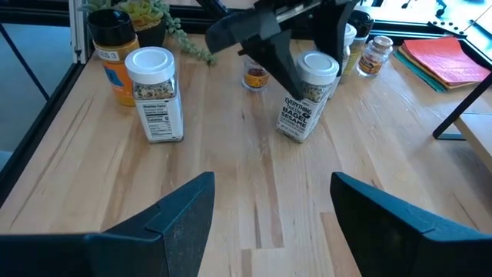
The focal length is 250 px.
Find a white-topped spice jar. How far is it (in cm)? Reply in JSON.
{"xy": [149, 61], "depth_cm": 23.4}
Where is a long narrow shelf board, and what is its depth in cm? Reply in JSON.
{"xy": [473, 123], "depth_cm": 31.8}
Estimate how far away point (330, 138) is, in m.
0.339
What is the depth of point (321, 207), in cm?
27.4
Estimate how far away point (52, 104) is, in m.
0.329
